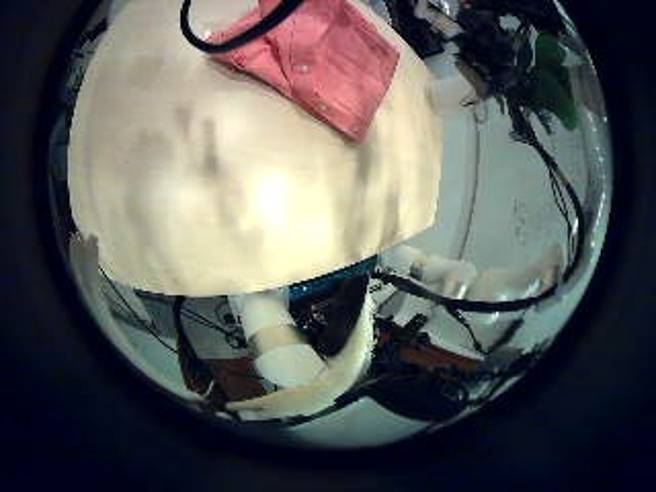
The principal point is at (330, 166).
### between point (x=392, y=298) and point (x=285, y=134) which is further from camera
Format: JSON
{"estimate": "point (x=392, y=298)"}

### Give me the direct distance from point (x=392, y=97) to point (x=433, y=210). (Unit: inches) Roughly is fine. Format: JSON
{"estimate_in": 23}

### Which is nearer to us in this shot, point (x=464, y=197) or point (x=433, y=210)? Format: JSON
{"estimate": "point (x=433, y=210)"}

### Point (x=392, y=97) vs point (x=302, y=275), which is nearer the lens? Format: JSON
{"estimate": "point (x=302, y=275)"}

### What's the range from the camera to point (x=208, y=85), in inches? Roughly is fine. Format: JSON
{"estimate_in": 6}

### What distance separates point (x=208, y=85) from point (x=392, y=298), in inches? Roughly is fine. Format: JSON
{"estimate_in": 59}

